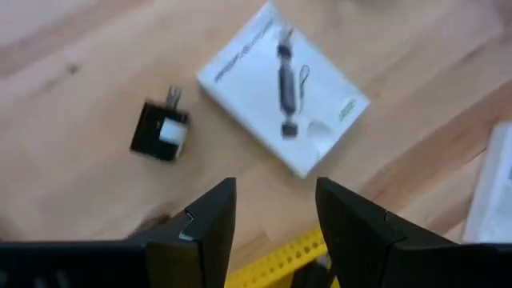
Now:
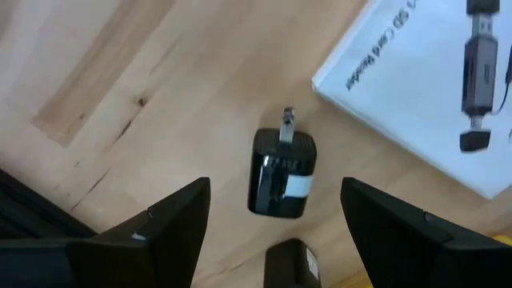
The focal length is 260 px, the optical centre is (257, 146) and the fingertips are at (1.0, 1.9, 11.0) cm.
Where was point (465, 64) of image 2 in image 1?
[279, 81]
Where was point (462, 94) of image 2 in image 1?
[279, 98]
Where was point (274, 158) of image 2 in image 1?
[158, 110]
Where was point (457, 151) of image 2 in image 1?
[280, 137]
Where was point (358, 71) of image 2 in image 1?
[221, 73]
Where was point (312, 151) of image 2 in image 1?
[186, 113]
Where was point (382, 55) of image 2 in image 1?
[235, 66]
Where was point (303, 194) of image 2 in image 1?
[175, 141]
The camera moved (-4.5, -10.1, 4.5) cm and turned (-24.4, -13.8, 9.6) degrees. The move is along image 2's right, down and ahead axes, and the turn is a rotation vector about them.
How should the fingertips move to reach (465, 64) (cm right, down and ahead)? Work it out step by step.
Match in image 1: (279, 81)
Lens distortion: small
With the camera's turn undone = (279, 81) rotated by (24.4, 13.8, -9.6) degrees = (333, -79)
Parallax in y = -79 - 64 = -143 px
Pixels from centre = -79 - 146 = -225 px
Depth = (focal length * move down - pixels from centre * move ahead) / parallax = (260 * (-10.1) - (-225) * 4.5) / (-143) = (-2626 - (-1012.5)) / (-143) = -1613.5 / (-143) = 11.3 cm
Right of the camera: about 9.2 cm
Down from the camera: about -3.6 cm
Offset = (right, down, depth) - fingertips = (9.2, -3.6, 11.3) - (1.0, 1.9, 11.0) = (8.2, -5.5, 0.3) cm
Would closing now pinch that exact spot? no
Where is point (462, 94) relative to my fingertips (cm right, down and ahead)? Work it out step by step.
Match in image 1: (279, 98)
Lens distortion: small
With the camera's turn undone = (279, 98) rotated by (24.4, 13.8, -9.6) degrees = (335, -52)
Parallax in y = -52 - 94 = -146 px
Pixels from centre = -52 - 146 = -198 px
Depth = (focal length * move down - pixels from centre * move ahead) / parallax = (260 * (-10.1) - (-198) * 4.5) / (-146) = (-2626 - (-891)) / (-146) = -1735 / (-146) = 11.9 cm
Right of the camera = (x - centre x) * depth / focal length = (462 - 257) * 11.9 / 260 = 9.4 cm
Down from the camera = (y - centre y) * depth / focal length = (94 - 146) * 11.9 / 260 = -2.4 cm
Offset = (right, down, depth) - fingertips = (9.4, -2.4, 11.9) - (1.0, 1.9, 11.0) = (8.4, -4.3, 0.9) cm
Would closing now pinch that exact spot? no
